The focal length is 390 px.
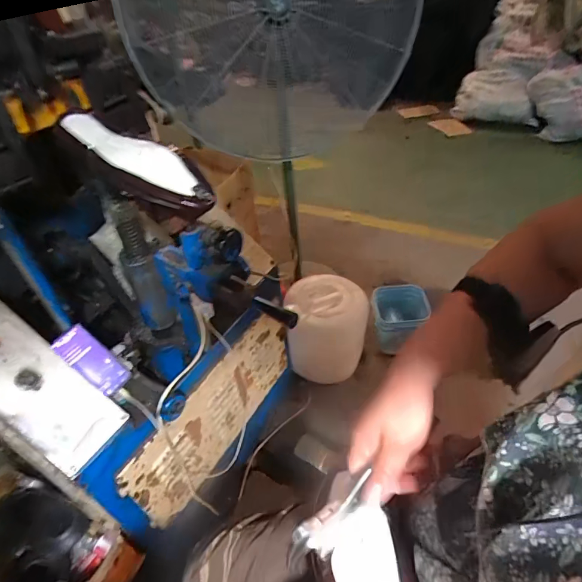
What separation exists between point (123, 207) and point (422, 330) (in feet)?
1.682

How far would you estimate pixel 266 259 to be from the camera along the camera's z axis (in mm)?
1060

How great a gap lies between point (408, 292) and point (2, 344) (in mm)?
1373

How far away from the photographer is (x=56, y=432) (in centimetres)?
67.2

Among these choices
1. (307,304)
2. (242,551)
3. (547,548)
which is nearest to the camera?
(547,548)

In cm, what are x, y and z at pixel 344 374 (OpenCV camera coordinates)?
(20.4, 31.7, 147.4)

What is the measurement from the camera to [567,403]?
0.206 metres

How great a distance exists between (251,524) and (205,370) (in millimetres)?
405

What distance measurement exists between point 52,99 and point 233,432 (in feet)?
2.839

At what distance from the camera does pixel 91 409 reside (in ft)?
2.353

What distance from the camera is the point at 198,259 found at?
62.3 centimetres

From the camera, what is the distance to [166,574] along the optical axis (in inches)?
41.65

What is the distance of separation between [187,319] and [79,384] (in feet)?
0.817

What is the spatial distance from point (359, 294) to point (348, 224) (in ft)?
3.553

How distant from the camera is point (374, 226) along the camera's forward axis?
245.3cm

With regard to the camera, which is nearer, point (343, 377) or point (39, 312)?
point (39, 312)

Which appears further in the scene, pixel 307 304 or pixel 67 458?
pixel 307 304

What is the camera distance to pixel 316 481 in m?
1.282

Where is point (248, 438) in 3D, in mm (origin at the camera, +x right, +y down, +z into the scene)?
(-145, 502, 1315)

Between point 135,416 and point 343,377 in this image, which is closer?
point 135,416

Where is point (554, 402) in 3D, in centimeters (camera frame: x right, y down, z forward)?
(14.4, 6.1, 21.1)

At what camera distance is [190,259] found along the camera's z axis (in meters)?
0.632

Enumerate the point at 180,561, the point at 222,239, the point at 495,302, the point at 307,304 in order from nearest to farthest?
the point at 495,302
the point at 222,239
the point at 180,561
the point at 307,304
